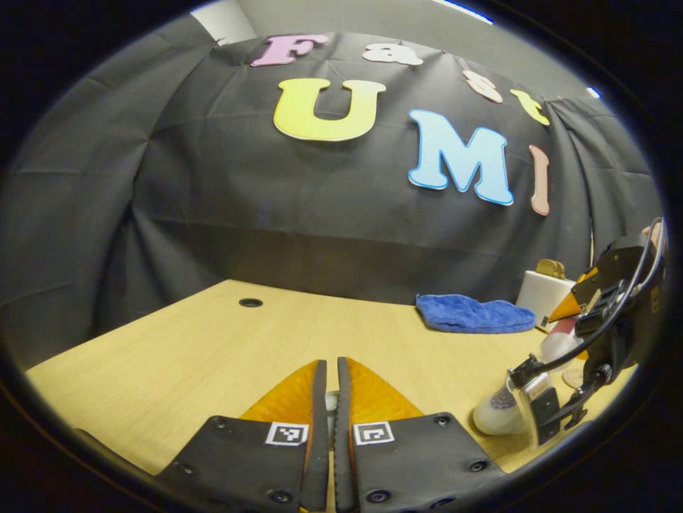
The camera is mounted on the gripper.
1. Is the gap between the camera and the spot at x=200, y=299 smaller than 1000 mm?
Yep.
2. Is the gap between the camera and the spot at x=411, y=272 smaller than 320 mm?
Nope.
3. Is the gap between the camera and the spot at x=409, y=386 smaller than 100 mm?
Nope.
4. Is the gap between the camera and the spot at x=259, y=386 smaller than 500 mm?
Yep.
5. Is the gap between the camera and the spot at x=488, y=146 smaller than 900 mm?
Yep.
